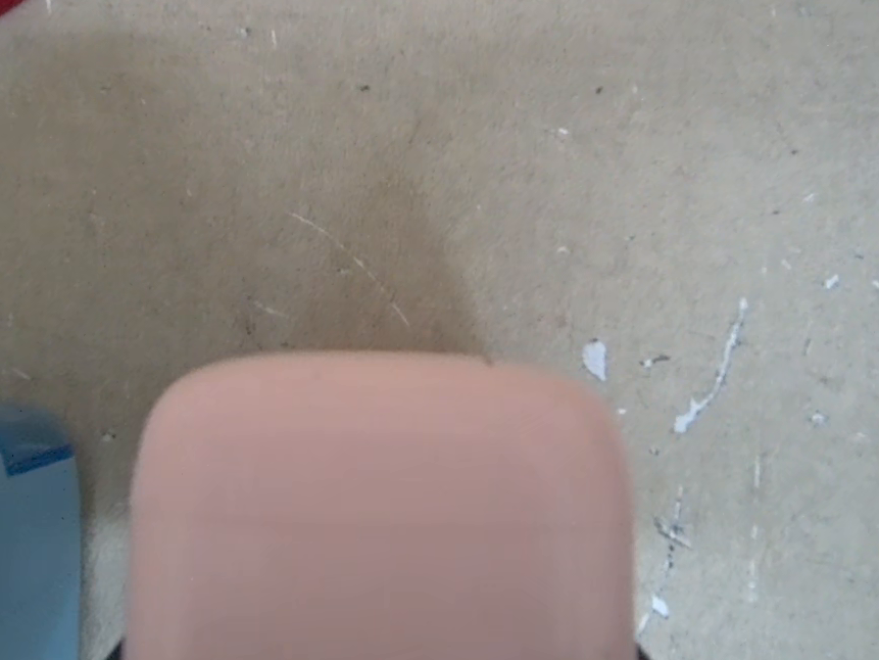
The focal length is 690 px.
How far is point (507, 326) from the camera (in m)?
0.147
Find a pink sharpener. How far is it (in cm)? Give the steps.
Position in the image: (381, 563)
Edges: (127, 619), (633, 619)
Size in pixels = 633 − 127 = 506 px
True size ≈ 4.9 cm
Depth = focal length × true size / size in pixels = 690 × 4.9 / 506 = 6.7 cm
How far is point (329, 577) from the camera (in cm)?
6.4
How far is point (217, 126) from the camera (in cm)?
15.3
